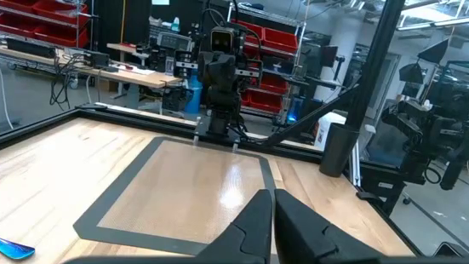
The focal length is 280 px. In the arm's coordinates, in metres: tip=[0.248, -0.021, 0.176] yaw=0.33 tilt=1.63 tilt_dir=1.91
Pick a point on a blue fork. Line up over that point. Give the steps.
Blue fork: pixel (18, 251)
Spot straight below the gripper: below the image
Error right in the image ≈ -0.214 m
Error up in the image ≈ 0.146 m
Image right, in the arm's axes = (cos(yaw), sin(yaw)) = (cos(0.33), sin(0.33)) = (0.946, 0.324)
Image up, in the arm's axes = (-sin(yaw), cos(yaw)) = (-0.324, 0.946)
Move = error right · image right + error up · image up = -0.214 · (0.946, 0.324) + 0.146 · (-0.324, 0.946) = (-0.250, 0.069) m
Target = tip + move = (0.248, -0.021) + (-0.250, 0.069) = (-0.002, 0.048) m
Distance to move = √((-0.250)² + 0.069²) = 0.259 m
Already lined up (within 0.02 m)? 0.259 ≥ 0.02, so no
